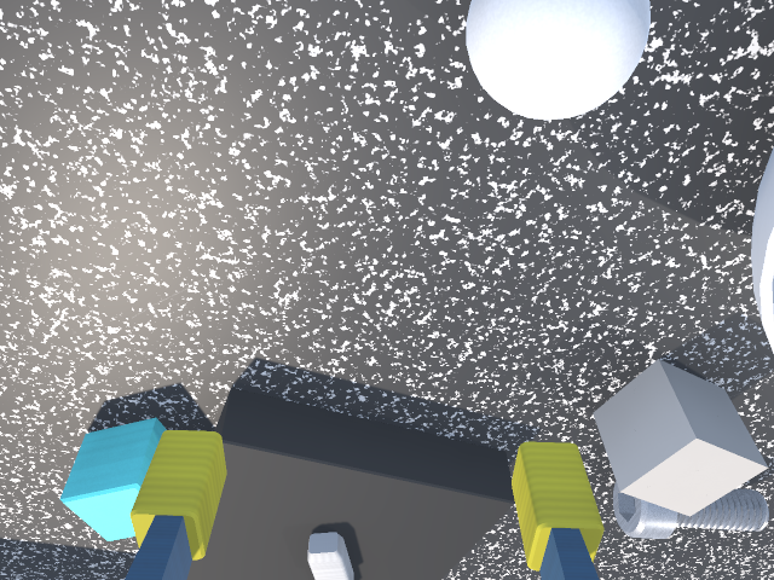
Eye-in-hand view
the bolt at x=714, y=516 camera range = 30.3 centimetres.
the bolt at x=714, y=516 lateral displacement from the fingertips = 15.6 centimetres right.
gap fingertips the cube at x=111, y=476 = 18.3 centimetres.
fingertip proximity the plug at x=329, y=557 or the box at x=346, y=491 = The box.
